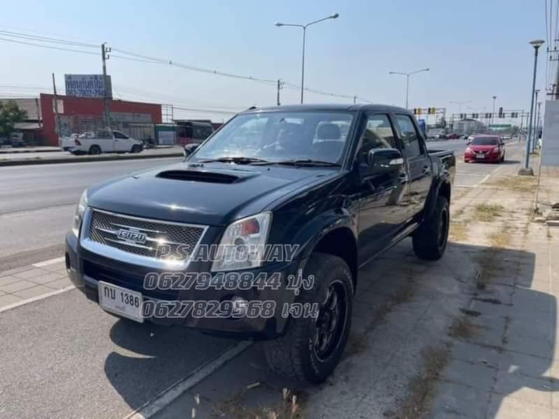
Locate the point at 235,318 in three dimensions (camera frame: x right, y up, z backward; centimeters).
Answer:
(-24, -59, -241)

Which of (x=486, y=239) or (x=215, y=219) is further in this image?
(x=486, y=239)

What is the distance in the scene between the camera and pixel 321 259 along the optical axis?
111 inches

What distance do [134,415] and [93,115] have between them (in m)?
51.1

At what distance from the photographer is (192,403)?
2.70 m

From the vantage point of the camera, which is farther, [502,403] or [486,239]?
[486,239]

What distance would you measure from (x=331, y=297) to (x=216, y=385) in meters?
0.94

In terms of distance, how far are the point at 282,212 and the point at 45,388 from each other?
1879 mm

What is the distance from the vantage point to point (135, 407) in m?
2.66

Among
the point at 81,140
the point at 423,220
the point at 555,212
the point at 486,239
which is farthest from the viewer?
the point at 81,140

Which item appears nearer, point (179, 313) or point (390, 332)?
point (179, 313)

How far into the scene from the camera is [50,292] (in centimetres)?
441

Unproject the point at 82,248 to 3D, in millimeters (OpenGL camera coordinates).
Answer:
(-1293, -259, -2916)

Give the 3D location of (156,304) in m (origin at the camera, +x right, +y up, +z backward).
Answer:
(-0.69, -0.54, -2.52)

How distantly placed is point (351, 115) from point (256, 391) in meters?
2.36

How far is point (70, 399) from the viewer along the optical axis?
272cm

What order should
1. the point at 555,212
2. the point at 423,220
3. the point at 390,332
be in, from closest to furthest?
the point at 390,332 → the point at 423,220 → the point at 555,212

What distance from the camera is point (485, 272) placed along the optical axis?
5.35 m

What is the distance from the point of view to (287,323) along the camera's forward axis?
2572 mm

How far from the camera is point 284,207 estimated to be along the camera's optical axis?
262 cm

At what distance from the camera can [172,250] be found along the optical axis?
8.40ft

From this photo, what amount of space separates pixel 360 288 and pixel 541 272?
2392 millimetres

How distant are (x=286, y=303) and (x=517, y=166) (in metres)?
23.9
